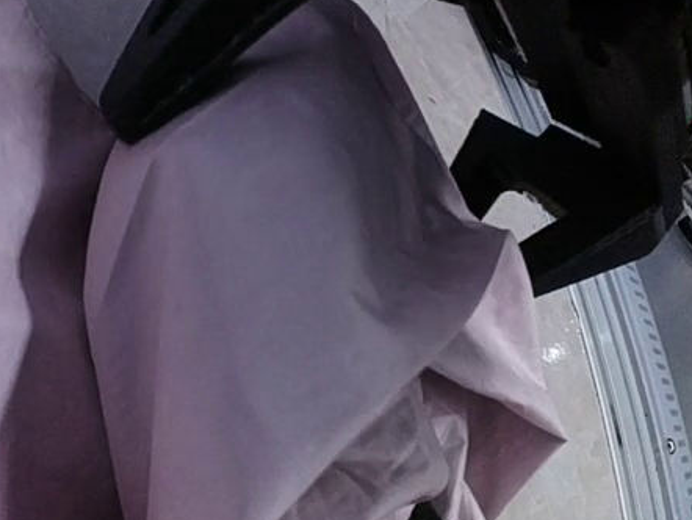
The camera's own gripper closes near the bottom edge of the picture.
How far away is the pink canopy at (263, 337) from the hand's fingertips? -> 3.9 centimeters
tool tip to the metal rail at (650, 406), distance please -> 27.7 centimeters
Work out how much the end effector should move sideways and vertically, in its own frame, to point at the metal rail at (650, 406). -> 20.2 centimeters to the right, then 12.3 centimeters down
